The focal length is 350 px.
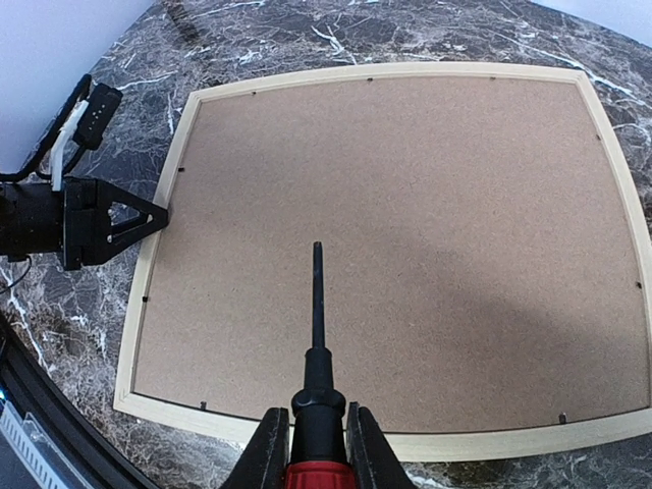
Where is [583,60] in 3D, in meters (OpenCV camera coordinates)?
(0.323, -0.224, 0.296)

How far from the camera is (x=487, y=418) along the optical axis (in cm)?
20.2

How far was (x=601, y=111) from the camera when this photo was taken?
0.27 metres

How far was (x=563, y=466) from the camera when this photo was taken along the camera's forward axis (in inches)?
6.80

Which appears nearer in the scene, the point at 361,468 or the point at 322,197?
the point at 361,468

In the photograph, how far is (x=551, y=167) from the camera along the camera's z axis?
25.9cm

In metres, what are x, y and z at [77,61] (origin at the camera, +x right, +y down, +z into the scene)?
(-0.491, -0.378, 0.533)

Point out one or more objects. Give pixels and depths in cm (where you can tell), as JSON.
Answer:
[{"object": "red-handled screwdriver", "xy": [317, 307]}, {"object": "board", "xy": [429, 224], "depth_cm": 26.5}]

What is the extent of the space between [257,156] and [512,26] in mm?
363

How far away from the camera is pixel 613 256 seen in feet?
0.71

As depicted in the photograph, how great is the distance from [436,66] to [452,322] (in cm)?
26.6

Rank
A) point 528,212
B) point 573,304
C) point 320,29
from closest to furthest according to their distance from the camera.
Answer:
point 573,304 → point 528,212 → point 320,29

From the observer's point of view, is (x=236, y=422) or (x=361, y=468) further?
(x=236, y=422)

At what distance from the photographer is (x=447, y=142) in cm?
29.0

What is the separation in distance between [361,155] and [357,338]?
160mm

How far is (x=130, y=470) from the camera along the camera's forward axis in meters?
0.24

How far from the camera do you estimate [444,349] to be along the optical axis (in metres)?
0.23

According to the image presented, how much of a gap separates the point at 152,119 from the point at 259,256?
0.26 meters
